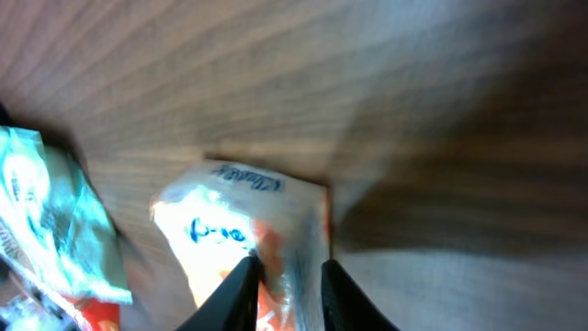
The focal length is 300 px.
distance camera to the spot at pixel (389, 145)	7.3 centimetres
distance camera to the spot at pixel (162, 132)	11.8 centimetres
distance camera to the spot at pixel (113, 130)	13.6 centimetres
distance camera to the spot at pixel (535, 97)	5.4 centimetres
distance camera to the spot at pixel (412, 89)	6.3 centimetres
